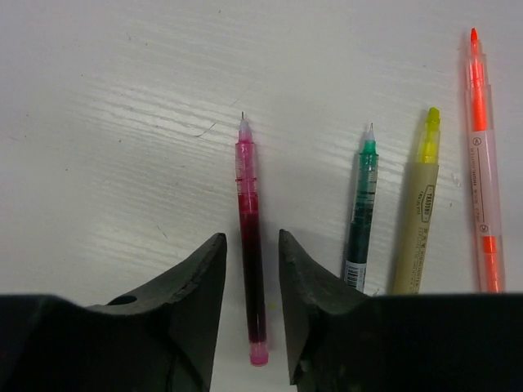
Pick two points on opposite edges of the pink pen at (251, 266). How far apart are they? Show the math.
Physical size: about 12.5 cm
Edge pixels: (242, 112), (258, 365)
Size in the image = sqrt((258 - 242)^2 + (365 - 112)^2) = 254 px
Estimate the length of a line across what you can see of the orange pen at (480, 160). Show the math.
Physical size: about 1.1 cm
Edge pixels: (470, 161), (495, 159)
Size in the image = sqrt((495 - 470)^2 + (161 - 159)^2) = 25 px
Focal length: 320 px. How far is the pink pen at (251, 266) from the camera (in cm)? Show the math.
Distance from the camera = focal length * physical size / size in the image = 320 * 12.5 / 254 = 15.7 cm
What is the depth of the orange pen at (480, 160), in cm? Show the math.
Distance from the camera = focal length * physical size / size in the image = 320 * 1.1 / 25 = 14.1 cm
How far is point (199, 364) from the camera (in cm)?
8.3
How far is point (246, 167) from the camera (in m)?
0.153
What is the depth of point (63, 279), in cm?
16.7
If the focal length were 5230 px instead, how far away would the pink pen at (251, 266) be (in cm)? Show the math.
Distance from the camera = focal length * physical size / size in the image = 5230 * 12.5 / 254 = 257.4 cm
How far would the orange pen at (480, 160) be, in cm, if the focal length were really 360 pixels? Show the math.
Distance from the camera = focal length * physical size / size in the image = 360 * 1.1 / 25 = 15.8 cm
